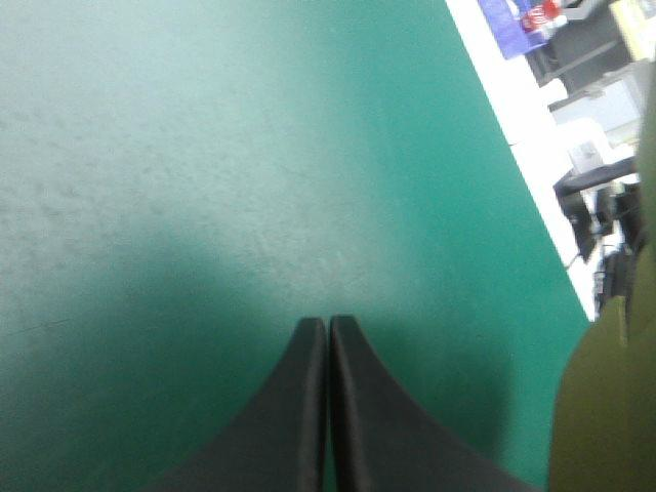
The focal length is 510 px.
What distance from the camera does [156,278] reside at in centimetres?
29.3

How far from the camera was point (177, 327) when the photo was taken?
0.29 meters

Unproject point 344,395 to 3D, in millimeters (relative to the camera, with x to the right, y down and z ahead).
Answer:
(4, 29, 85)

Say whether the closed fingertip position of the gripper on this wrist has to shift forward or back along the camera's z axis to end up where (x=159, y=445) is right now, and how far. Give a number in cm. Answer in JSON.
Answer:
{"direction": "forward", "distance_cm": 14.1}

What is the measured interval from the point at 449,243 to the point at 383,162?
11.9 centimetres

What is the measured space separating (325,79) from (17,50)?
0.27 meters

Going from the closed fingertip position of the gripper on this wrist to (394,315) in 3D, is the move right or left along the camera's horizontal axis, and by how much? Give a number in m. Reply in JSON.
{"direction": "right", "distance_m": 0.059}

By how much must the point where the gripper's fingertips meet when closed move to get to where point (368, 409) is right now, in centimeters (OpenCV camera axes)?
(0.5, -0.2, -4.2)

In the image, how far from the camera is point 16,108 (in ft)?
0.89

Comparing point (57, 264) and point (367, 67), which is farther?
point (367, 67)

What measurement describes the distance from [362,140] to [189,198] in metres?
0.22

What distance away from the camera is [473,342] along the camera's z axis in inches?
20.22

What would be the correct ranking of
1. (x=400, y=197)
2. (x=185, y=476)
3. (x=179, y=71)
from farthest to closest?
1. (x=400, y=197)
2. (x=179, y=71)
3. (x=185, y=476)

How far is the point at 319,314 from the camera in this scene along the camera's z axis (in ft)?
1.24

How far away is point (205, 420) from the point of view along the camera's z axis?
0.28 m

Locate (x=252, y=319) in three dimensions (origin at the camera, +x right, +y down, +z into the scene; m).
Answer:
(-0.046, 0.064, 0.330)

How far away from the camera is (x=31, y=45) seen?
11.32 inches

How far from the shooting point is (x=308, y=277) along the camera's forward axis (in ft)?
1.25

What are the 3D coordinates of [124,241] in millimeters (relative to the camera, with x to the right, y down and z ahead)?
(-112, 12, 287)

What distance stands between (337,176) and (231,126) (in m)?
0.11

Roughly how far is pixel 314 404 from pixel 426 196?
1.609 feet

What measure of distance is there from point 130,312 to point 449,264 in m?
0.35

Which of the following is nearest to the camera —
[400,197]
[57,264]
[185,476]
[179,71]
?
[185,476]

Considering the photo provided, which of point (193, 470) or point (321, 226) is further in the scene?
point (321, 226)

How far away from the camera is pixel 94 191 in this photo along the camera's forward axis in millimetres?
285

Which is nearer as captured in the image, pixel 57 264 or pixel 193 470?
pixel 193 470

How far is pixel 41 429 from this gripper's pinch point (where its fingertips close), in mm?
177
